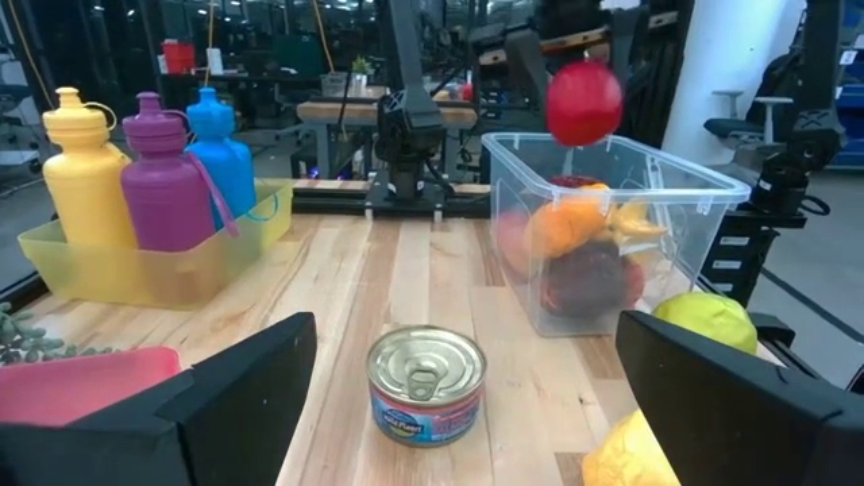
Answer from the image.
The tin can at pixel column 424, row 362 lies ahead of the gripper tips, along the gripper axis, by 0.17 metres.
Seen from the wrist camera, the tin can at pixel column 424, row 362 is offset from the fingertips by 0.02 metres to the left.
